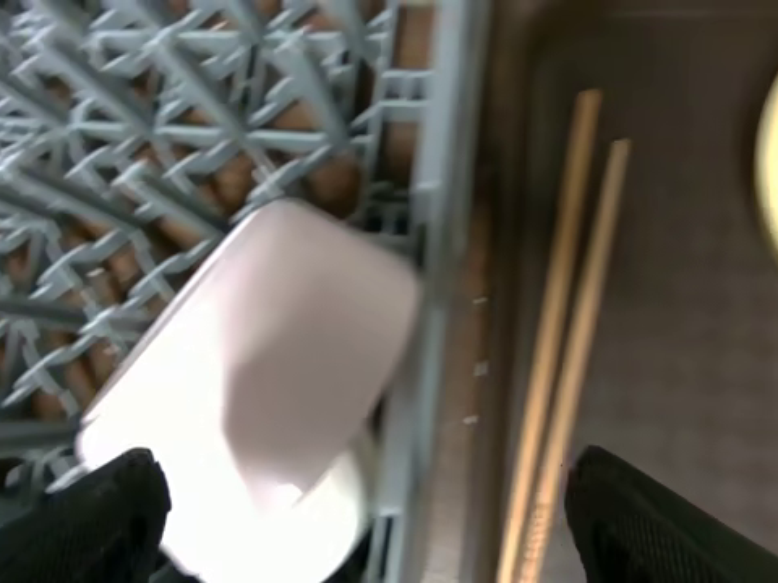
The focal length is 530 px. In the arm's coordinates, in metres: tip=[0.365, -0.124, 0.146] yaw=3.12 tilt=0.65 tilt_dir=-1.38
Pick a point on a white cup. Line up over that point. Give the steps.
White cup: at (266, 381)
Spot straight below the gripper: (385, 447)
Error right in the image ≈ -0.023 m
Error up in the image ≈ 0.017 m
Image right, in the arm's axes = (cos(yaw), sin(yaw)) = (cos(3.12), sin(3.12)) = (-1.000, 0.022)
Image up, in the arm's axes = (-sin(yaw), cos(yaw)) = (-0.022, -1.000)
Move = error right * image right + error up * image up = -0.023 * (-1.000, 0.022) + 0.017 * (-0.022, -1.000) = (0.023, -0.018) m
Target = tip + move = (0.365, -0.124) + (0.023, -0.018) = (0.388, -0.142) m
Length of the move = sqrt(0.023^2 + (-0.018)^2) = 0.029 m
Lined up before moving (within 0.02 m)? 0.029 >= 0.02, so no
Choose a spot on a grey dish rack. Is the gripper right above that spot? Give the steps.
Grey dish rack: at (33, 195)
Spot straight below the gripper: (385, 447)
Error right in the image ≈ -0.202 m
Error up in the image ≈ 0.118 m
Image right, in the arm's axes = (cos(yaw), sin(yaw)) = (cos(3.12), sin(3.12)) = (-1.000, 0.022)
Image up, in the arm's axes = (-sin(yaw), cos(yaw)) = (-0.022, -1.000)
Move = error right * image right + error up * image up = -0.202 * (-1.000, 0.022) + 0.118 * (-0.022, -1.000) = (0.199, -0.122) m
Target = tip + move = (0.365, -0.124) + (0.199, -0.122) = (0.564, -0.246) m
Length of the move = sqrt(0.199^2 + (-0.122)^2) = 0.233 m
Lined up (within 0.02 m)? 0.233 >= 0.02, so no
